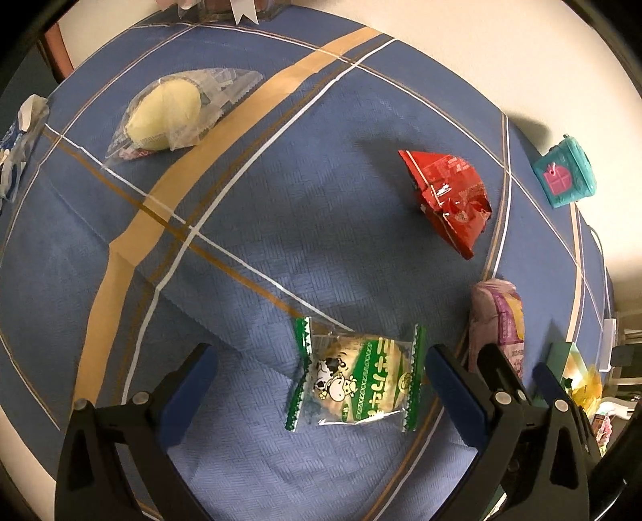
What's the camera's distance to pixel 476,358? I need it in centimetres. 13.2
From the camera's viewpoint, is pixel 246,427 closer in than pixel 409,241? Answer yes or no. Yes.
Can you tell how far pixel 522,241 is from the camera? I need it in centimetres. 17.7
Find the distance between pixel 433,293 and the camera. I need it in centimetres. 14.8
Work out whether pixel 322,146 or pixel 280,366 is the more distant one. pixel 322,146
